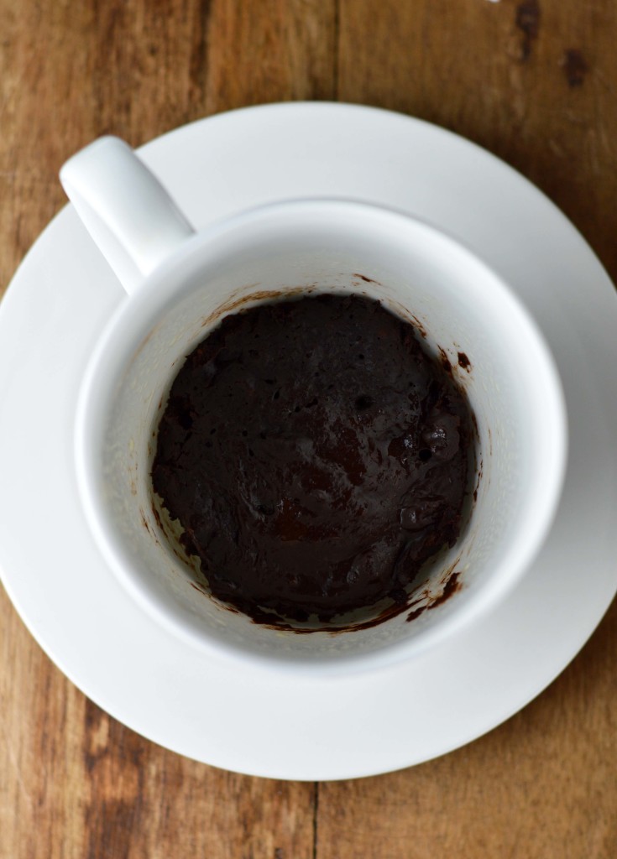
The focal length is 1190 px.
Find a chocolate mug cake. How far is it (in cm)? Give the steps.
Position in the image: (314, 459)
Edges: (285, 623), (342, 296)
Size in pixels = √((342 - 285)² + (623 - 296)²) = 332 px
Physical size ≈ 7.3 cm
Depth = focal length × physical size / size in pixels = 1190 × 7.3 / 332 = 26.2 cm
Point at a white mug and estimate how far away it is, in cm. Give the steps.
Position in the image: (284, 266)
Edges: (60, 176), (537, 549)
Size in pixels = √((537 - 60)² + (549 - 176)²) = 606 px
Physical size ≈ 11.3 cm
Depth = focal length × physical size / size in pixels = 1190 × 11.3 / 606 = 22.2 cm
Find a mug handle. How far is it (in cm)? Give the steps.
Position in the image: (123, 209)
Edges: (86, 147), (158, 265)
Size in pixels = √((158 - 86)² + (265 - 147)²) = 138 px
Physical size ≈ 2.5 cm
Depth = focal length × physical size / size in pixels = 1190 × 2.5 / 138 = 21.6 cm
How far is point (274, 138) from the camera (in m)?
0.268
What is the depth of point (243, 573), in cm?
26.2
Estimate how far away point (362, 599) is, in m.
0.260
